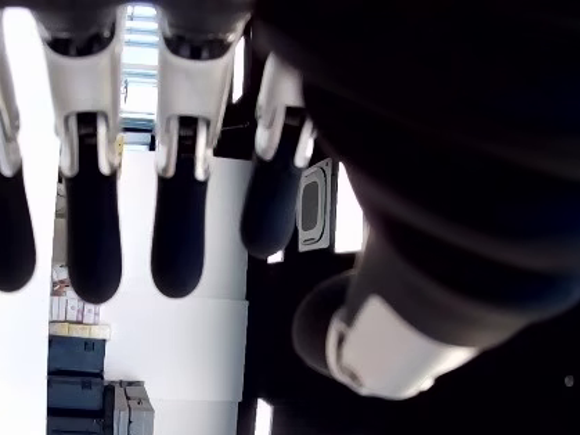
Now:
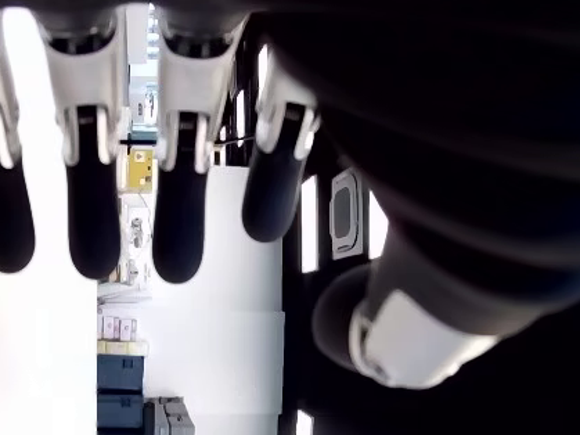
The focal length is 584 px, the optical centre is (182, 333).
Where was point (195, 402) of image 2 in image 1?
[156, 387]
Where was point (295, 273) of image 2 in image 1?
[260, 263]
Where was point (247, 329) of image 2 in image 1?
[210, 315]
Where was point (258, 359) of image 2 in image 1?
[220, 346]
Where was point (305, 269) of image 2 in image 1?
[270, 259]
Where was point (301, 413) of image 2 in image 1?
[261, 402]
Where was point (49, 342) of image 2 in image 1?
out of view
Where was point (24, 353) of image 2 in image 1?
out of view
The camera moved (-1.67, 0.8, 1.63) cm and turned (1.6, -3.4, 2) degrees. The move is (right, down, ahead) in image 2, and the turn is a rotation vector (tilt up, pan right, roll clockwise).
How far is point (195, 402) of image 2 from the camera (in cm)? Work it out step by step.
Match in image 1: (156, 387)
Lens distortion: small
With the camera's turn undone = (156, 387) rotated by (-1.6, 3.4, -2) degrees = (193, 404)
Parallax in x = 193 - 195 = -2 px, too small to triangulate
Depth ≈ 467.0 cm
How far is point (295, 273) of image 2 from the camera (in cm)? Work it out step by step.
Match in image 1: (260, 263)
Lens distortion: small
With the camera's turn undone = (260, 263) rotated by (-1.6, 3.4, -2) degrees = (293, 276)
Parallax in y = 276 - 273 = 3 px, too small to triangulate
Depth ≈ 473.1 cm
